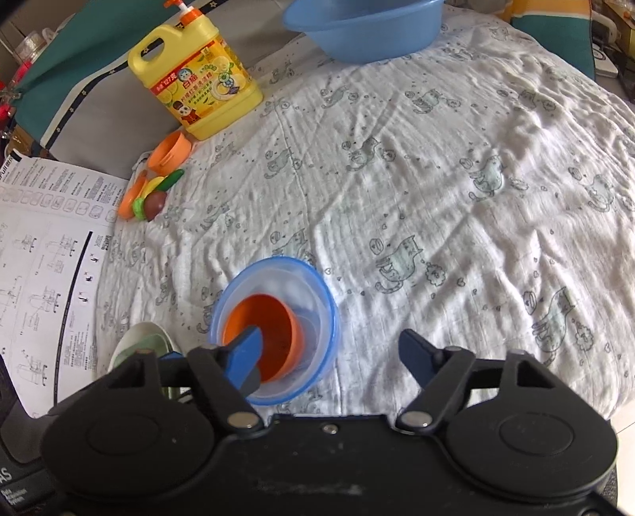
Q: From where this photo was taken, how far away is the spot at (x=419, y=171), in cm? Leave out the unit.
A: 24.5
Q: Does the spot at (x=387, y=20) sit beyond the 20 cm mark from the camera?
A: Yes
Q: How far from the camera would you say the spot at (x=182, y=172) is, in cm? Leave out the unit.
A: 43.9
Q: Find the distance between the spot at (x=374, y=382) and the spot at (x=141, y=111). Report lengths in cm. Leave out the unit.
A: 71.5
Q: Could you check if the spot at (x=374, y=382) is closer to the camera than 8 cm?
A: No
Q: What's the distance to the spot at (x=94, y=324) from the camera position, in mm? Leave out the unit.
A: 431
